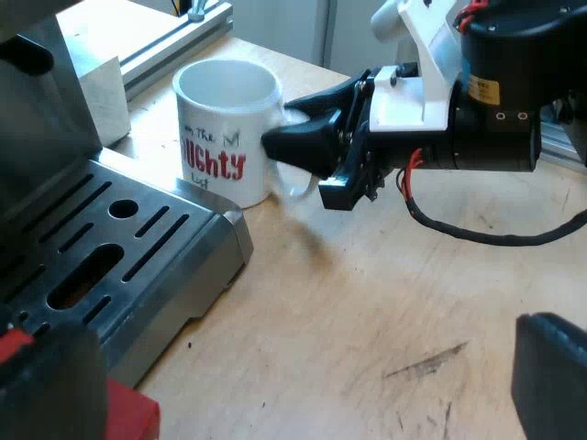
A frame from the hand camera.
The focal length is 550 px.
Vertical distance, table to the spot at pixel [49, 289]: 2.2 inches
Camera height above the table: 12.7 inches
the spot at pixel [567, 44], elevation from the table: 8.0 inches
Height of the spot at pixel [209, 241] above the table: 2.1 inches
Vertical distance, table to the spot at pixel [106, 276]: 2.2 inches
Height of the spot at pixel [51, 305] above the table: 2.1 inches
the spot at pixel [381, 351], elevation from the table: 0.0 inches
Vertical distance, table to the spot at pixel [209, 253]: 2.0 inches
